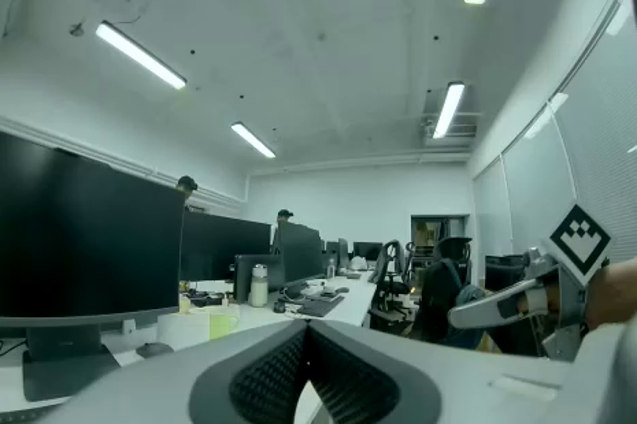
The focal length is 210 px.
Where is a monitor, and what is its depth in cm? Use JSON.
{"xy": [213, 241], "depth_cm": 109.3}
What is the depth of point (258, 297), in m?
0.964
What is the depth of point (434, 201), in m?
3.797
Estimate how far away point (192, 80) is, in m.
2.731
